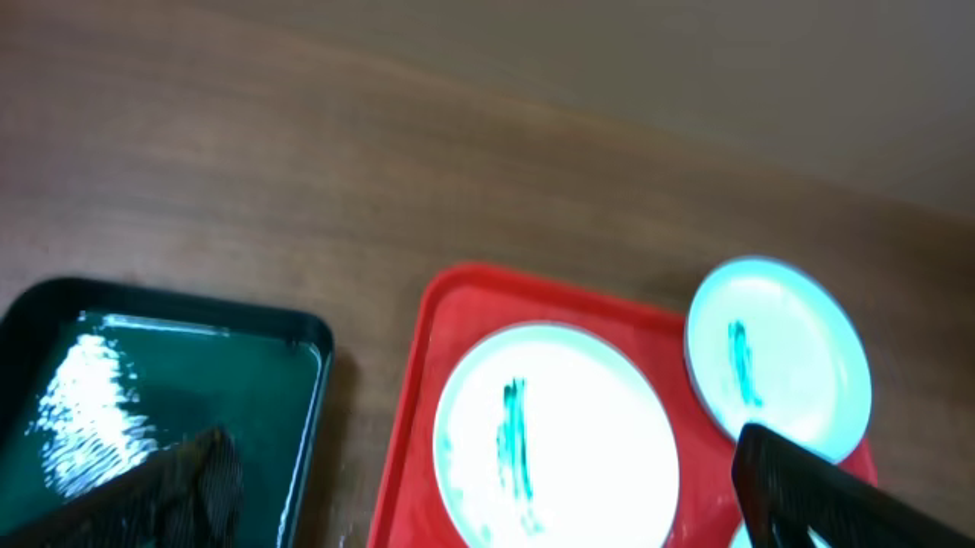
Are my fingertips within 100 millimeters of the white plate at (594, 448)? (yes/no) No
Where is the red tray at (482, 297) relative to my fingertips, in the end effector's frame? 6 millimeters left, 130 millimeters down, 298 millimeters forward
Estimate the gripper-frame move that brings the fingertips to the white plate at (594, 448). 81 millimeters right, 212 millimeters down, 209 millimeters forward
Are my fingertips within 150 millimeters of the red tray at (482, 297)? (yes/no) No
